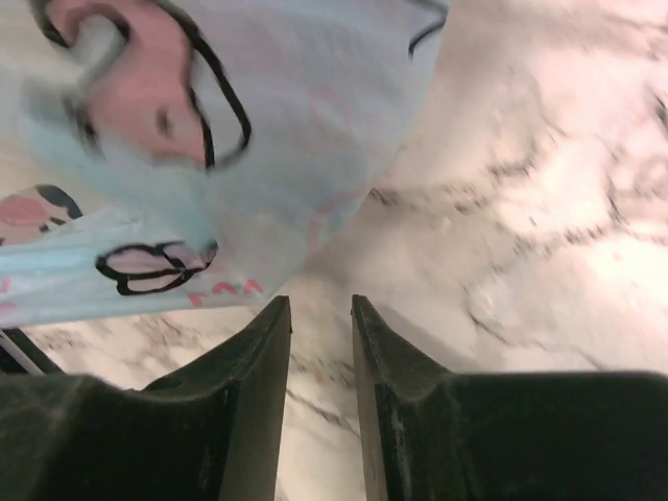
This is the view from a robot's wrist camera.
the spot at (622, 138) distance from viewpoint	14.3 cm.
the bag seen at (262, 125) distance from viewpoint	10.3 cm.
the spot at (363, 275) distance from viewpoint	17.2 cm.
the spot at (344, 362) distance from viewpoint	17.4 cm.
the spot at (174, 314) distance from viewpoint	20.2 cm.
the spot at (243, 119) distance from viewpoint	10.1 cm.
